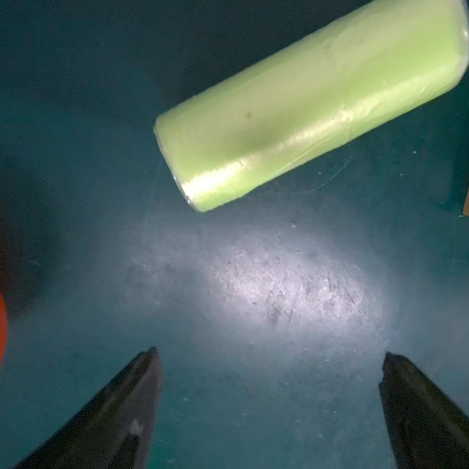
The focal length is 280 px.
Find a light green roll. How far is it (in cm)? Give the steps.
Pixel: (390, 55)
Edge pixels: (171, 170), (468, 15)
Span in the image = √((468 − 171)² + (170 − 15)²) = 335 px
Actual span ≈ 13.8 cm
Distance from the camera = focal length × actual span / span in the image = 280 × 13.8 / 335 = 11.5 cm
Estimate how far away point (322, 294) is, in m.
0.20
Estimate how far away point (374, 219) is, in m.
0.19
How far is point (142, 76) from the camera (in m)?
0.14
